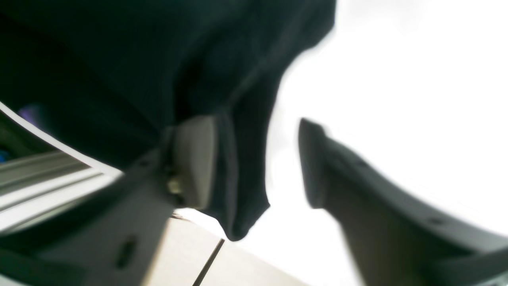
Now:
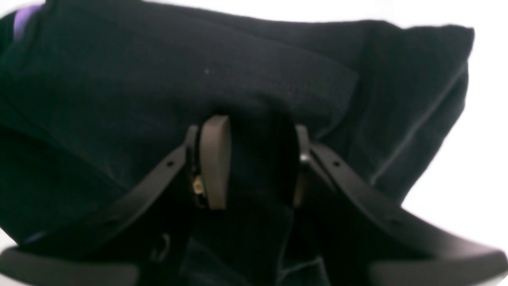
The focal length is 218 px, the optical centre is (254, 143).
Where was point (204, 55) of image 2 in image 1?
out of view
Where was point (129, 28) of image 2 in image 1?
out of view
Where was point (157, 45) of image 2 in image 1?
out of view
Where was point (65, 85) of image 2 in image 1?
out of view
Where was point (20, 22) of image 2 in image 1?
out of view
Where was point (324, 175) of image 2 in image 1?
on the gripper
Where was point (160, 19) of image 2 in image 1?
out of view
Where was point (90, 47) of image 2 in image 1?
out of view
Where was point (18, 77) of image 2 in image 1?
out of view
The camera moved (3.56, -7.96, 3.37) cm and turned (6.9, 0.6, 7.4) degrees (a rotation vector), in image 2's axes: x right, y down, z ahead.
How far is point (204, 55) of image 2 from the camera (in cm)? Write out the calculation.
Same point in image 1: out of view, so can't triangulate
Depth by eye: about 11.5 cm
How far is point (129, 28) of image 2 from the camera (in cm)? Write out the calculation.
Same point in image 1: out of view, so can't triangulate
Depth by eye: about 12.0 cm
